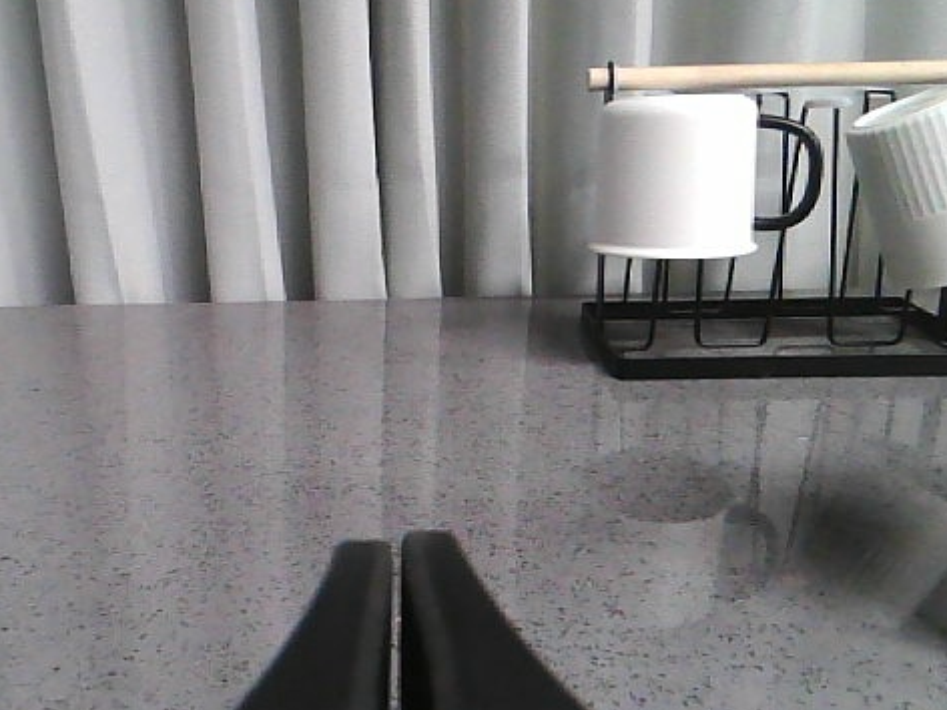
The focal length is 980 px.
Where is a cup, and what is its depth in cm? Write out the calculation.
Location: (679, 153)
Endpoints: (705, 95), (705, 257)
Size in the image = 257 − 95 = 162 px
Actual size ≈ 8.7 cm
Depth = focal length × actual size / size in the image = 980 × 8.7 / 162 = 52.6 cm
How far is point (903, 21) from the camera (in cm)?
74.7
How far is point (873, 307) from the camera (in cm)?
69.2
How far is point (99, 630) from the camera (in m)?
0.349
